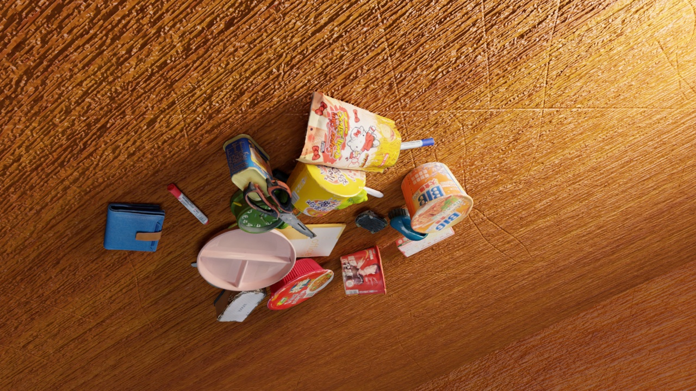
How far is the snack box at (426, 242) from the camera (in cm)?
140.8
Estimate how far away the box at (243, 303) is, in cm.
135.1
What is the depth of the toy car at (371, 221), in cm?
124.6
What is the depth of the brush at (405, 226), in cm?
128.6
